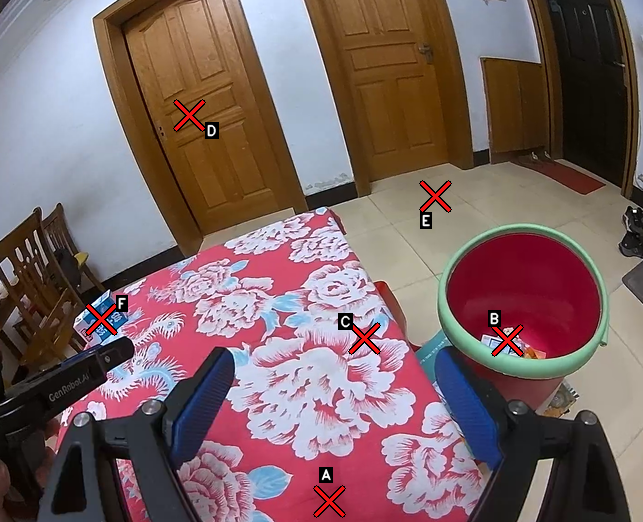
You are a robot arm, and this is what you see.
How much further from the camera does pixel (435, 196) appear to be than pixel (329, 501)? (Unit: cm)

The range offset of pixel (435, 196) beyond pixel (329, 501) is 151.6 cm.

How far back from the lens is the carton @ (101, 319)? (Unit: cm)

The z-distance from the camera to the carton @ (101, 319) is 40.7 cm.

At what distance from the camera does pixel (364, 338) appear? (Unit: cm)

Relative to the camera, pixel (364, 338) sits at a depth of 27.5 cm.

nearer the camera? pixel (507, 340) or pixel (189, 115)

Between pixel (507, 340) and pixel (189, 115), the one that comes first in depth is pixel (507, 340).

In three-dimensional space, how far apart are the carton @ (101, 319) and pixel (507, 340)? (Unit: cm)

The estimated distance from pixel (507, 340) to the carton @ (101, 319) is 75.3 cm.

